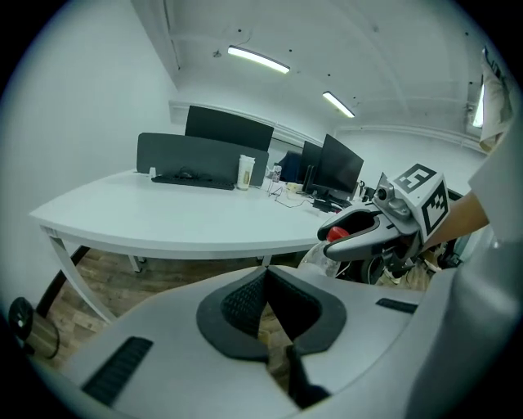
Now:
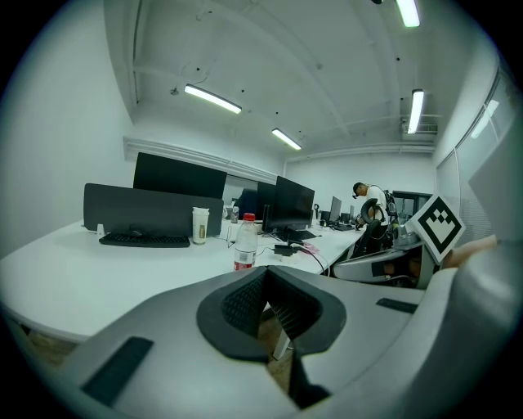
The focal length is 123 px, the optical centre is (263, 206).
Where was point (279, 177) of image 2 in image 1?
[327, 137]
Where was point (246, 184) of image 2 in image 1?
[290, 148]
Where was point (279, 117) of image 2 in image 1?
[331, 80]
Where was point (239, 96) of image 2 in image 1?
[287, 55]
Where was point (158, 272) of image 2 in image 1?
[204, 202]
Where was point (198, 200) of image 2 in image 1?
[245, 150]
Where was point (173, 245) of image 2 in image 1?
[219, 186]
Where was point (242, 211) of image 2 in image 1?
[284, 171]
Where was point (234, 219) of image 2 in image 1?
[275, 179]
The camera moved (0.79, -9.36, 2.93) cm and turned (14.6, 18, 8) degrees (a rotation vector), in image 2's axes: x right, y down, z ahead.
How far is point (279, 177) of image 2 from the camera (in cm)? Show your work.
In image 1: (327, 137)
Lens distortion: too large to triangulate
Depth by eye ≈ 86.5 cm
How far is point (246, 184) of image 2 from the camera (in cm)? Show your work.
In image 1: (290, 148)
Lens distortion: small
With the camera's turn undone = (290, 148) rotated by (-14.6, -18, -8) degrees = (245, 183)
Shift in x = 245 − 246 = -1 px, too small to triangulate
Depth by eye ≈ 434.7 cm
